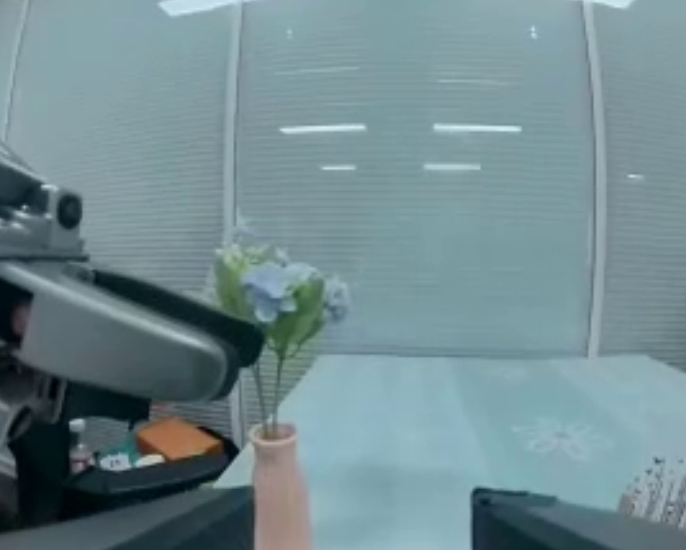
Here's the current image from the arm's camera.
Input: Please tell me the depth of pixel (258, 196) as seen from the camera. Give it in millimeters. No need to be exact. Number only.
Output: 1152
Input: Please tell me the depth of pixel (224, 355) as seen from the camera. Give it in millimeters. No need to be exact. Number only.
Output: 129
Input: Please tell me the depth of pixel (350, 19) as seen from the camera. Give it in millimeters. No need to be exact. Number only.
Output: 1086
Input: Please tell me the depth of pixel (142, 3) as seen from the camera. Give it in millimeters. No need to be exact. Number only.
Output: 1195
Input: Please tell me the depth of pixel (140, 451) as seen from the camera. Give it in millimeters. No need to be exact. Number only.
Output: 1018
